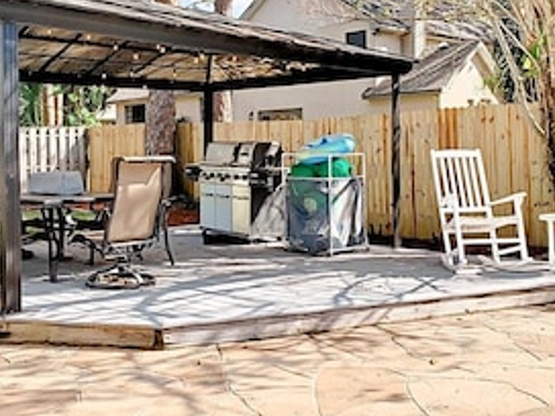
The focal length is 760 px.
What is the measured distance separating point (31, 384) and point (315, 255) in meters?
4.77

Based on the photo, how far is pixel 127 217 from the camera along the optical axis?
6.85 metres

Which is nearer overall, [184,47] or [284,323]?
[284,323]

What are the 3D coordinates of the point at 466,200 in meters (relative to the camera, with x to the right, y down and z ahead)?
(2.04, -0.09, 8.40)

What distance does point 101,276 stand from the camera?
6.82 metres

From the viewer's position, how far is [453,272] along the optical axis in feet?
24.8

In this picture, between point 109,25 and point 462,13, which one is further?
point 462,13

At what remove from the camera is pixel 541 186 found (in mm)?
9306

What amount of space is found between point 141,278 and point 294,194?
104 inches

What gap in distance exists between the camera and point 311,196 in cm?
875

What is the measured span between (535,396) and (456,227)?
3564mm

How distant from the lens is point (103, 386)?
14.1 ft

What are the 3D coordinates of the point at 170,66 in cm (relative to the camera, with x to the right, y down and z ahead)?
(-146, -194, 1023)

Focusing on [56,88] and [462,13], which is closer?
[462,13]

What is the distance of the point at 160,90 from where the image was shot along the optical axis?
12780mm

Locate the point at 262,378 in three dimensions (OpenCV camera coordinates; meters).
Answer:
(-0.09, 0.99, 4.50)

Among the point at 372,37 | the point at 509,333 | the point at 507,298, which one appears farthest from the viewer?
the point at 372,37

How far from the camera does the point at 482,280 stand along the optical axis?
7.02m

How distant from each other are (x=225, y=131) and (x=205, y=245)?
3.92 meters

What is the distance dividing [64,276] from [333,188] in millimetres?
3104

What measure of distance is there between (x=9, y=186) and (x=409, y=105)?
13.9 meters

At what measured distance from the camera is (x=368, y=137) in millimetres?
11161

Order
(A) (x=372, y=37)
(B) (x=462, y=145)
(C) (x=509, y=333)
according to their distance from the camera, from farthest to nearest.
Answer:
(A) (x=372, y=37), (B) (x=462, y=145), (C) (x=509, y=333)
